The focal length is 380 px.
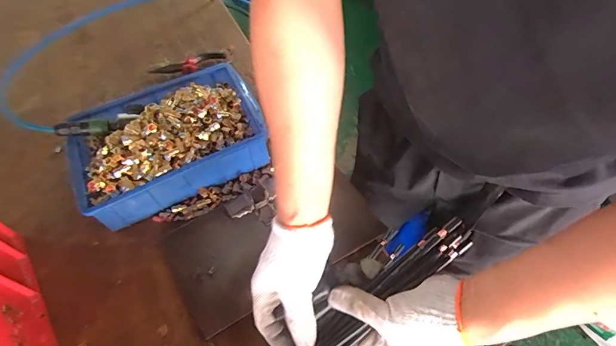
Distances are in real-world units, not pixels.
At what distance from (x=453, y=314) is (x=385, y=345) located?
0.08m

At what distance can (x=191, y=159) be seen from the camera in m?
0.58

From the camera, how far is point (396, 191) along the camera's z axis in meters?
0.64

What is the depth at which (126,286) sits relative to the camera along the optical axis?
0.56 m

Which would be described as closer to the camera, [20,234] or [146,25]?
[20,234]

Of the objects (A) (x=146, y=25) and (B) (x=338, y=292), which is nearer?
(B) (x=338, y=292)

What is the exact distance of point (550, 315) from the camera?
0.32 m

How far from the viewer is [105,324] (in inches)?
20.84

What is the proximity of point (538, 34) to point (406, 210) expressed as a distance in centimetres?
51.3

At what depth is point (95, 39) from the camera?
2.874 feet

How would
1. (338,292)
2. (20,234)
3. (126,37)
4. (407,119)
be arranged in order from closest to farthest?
(338,292), (407,119), (20,234), (126,37)

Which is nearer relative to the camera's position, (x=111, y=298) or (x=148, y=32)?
(x=111, y=298)

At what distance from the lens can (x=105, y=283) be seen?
567 millimetres

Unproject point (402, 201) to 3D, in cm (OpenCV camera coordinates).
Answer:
(17.2, 5.3, 69.7)

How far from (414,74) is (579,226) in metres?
0.20

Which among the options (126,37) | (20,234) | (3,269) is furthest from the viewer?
(126,37)

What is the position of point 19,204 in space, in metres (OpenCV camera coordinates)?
(-0.497, 0.055, 0.657)

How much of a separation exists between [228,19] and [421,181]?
621 mm

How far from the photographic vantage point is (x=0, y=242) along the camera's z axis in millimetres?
540

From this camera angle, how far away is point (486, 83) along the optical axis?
293 mm

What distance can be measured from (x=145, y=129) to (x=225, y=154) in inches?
4.93

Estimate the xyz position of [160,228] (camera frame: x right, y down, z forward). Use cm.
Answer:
(-23.4, 8.8, 60.4)

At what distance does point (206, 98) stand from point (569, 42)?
0.52 meters
